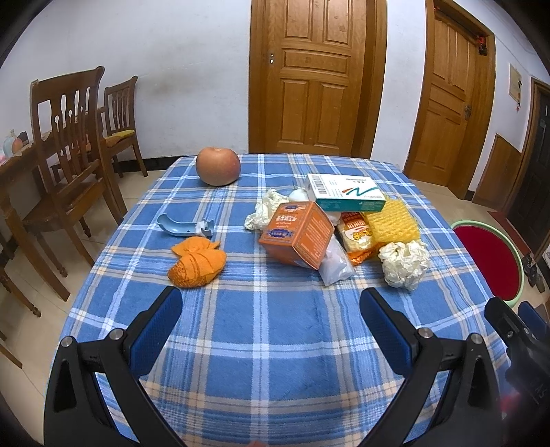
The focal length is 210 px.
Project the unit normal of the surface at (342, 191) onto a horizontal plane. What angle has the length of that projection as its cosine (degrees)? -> 82
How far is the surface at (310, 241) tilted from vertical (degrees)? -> 27
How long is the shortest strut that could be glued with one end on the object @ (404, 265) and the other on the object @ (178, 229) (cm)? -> 18.3
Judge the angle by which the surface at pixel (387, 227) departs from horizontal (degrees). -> 16
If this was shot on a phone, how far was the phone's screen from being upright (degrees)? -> 39
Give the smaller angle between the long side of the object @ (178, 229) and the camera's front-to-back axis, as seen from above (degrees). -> 89
